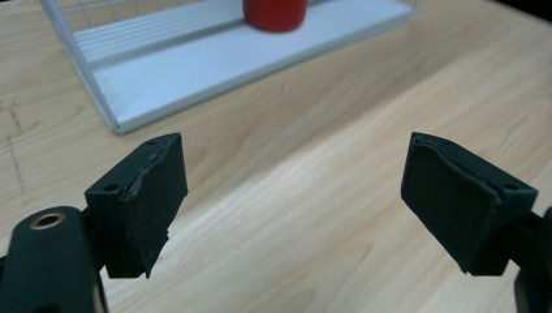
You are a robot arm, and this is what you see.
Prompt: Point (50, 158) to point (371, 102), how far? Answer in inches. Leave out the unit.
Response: 11.3

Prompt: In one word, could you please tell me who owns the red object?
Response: Unknown

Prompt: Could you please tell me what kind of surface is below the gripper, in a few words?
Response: A light wood-grain surface

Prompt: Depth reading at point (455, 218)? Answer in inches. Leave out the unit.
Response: 3.1

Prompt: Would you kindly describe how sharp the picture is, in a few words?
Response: Somewhat blurry and soft

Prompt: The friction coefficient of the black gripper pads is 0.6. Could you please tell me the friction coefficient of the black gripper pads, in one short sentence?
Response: The friction coefficient of the black gripper pads is 0.6.

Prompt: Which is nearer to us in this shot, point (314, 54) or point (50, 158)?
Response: point (50, 158)

